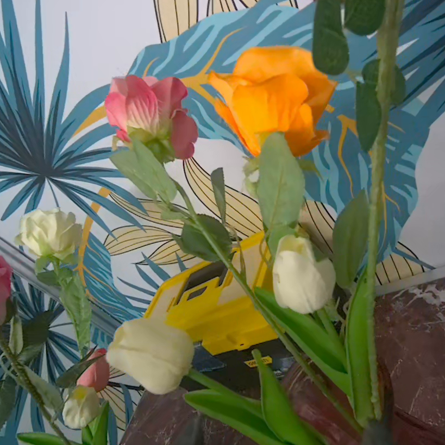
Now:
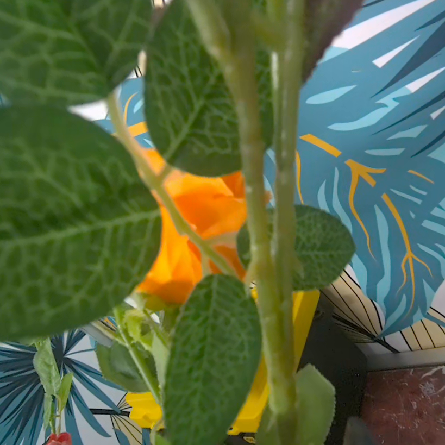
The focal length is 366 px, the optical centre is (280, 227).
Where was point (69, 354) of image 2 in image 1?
[52, 327]
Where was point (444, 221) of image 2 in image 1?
[411, 164]
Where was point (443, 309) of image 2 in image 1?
[408, 243]
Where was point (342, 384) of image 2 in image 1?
hidden
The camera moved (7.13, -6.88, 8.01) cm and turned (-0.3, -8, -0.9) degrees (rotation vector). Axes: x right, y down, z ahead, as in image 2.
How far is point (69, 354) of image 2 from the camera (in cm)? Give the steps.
Match in image 1: (52, 327)
Lens distortion: small, but non-square pixels can throw off triangulation
Estimated depth ≈ 86.3 cm
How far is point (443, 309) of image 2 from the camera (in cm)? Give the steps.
Match in image 1: (408, 243)
Lens distortion: small, but non-square pixels can throw off triangulation
Estimated depth ≈ 43.6 cm
